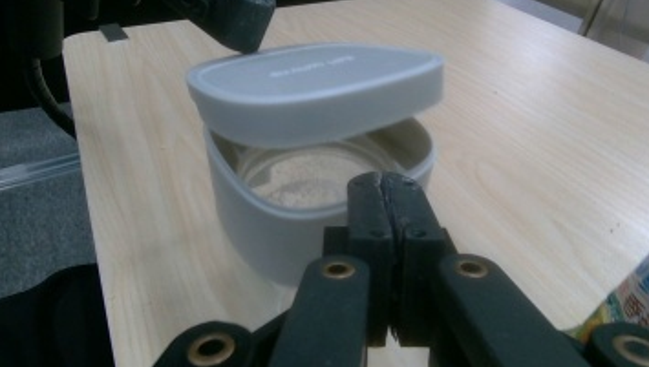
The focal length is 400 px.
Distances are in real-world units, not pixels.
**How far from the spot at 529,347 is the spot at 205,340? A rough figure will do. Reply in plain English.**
Straight line: 0.04 metres.

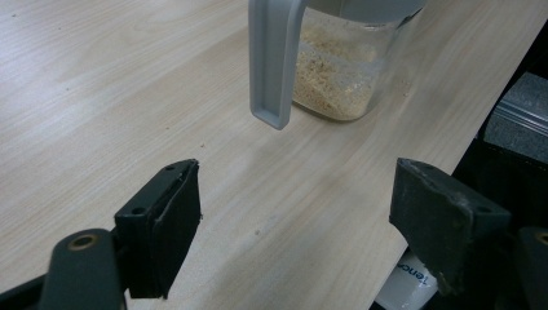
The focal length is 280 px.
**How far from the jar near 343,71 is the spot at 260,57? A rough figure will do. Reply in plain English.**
Straight line: 0.05 metres.

